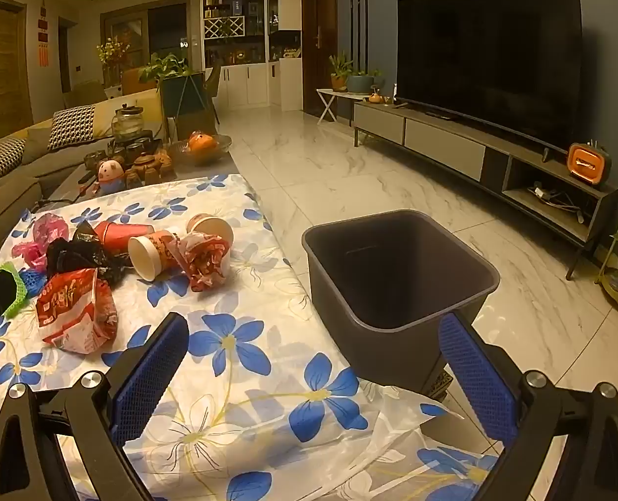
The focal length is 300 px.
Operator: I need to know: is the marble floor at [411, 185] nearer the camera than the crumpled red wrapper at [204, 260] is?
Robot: No.
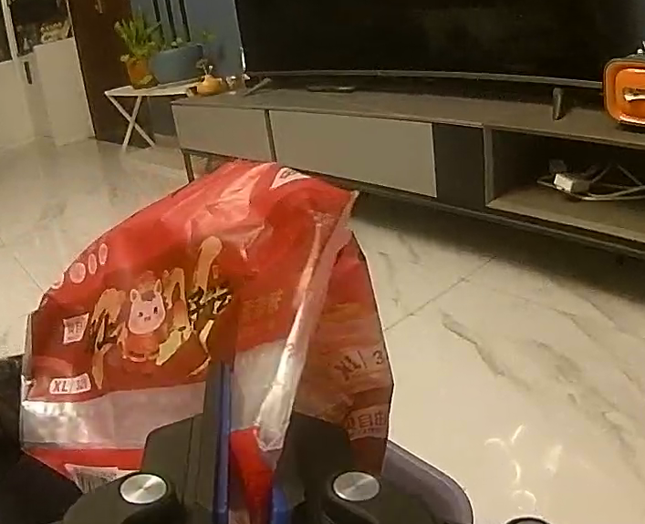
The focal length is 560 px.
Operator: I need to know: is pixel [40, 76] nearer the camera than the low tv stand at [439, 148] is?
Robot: No.
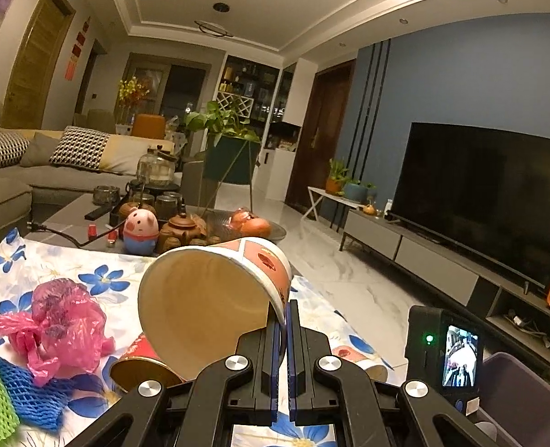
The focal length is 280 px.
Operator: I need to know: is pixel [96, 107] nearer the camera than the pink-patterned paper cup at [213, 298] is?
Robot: No.
